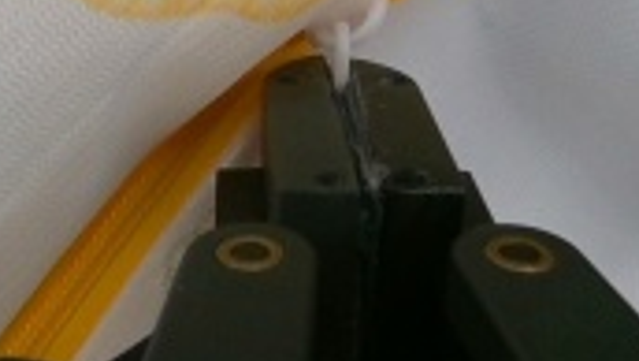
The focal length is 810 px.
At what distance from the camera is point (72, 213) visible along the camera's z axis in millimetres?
97

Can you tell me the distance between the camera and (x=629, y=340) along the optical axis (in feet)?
0.21

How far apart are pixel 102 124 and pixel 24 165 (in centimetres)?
1.0

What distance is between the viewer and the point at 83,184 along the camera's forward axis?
9.6 centimetres

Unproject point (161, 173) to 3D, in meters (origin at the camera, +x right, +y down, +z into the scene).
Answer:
(-0.021, -0.001, 0.104)

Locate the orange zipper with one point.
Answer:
(206, 154)

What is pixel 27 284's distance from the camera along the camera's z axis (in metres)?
0.10

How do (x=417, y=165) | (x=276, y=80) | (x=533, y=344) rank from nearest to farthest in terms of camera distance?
(x=533, y=344) < (x=417, y=165) < (x=276, y=80)

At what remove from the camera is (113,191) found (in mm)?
102

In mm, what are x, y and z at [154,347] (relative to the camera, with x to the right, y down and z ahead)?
(-13, 13, 62)

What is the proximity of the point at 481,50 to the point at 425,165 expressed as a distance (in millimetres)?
92

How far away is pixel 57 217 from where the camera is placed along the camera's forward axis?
0.10 metres

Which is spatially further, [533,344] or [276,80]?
[276,80]

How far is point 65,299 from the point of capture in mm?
98

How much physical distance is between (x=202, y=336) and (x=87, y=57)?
4.2 cm

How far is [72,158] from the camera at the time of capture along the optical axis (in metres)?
0.09

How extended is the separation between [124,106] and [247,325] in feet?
0.13
